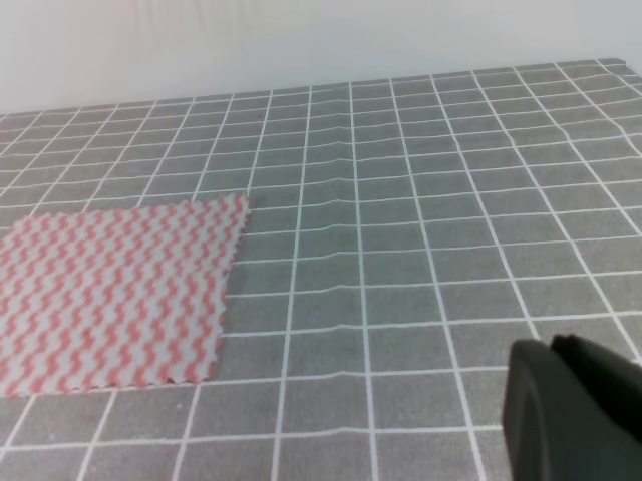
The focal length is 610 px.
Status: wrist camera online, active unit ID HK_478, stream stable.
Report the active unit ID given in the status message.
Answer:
The active unit ID is HK_478.
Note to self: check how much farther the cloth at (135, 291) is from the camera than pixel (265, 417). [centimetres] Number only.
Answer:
9.5
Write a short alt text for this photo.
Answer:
A pink and white patterned cloth lies flat on a grey tiled surface, with a dark gripper part at the lower right.
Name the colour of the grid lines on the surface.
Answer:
Whitish, pale grey
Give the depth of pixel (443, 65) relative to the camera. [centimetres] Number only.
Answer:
66.0
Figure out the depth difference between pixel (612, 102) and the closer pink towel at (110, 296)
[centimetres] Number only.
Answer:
16.9
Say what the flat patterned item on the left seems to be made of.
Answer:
It seems to be made of woven fabric.
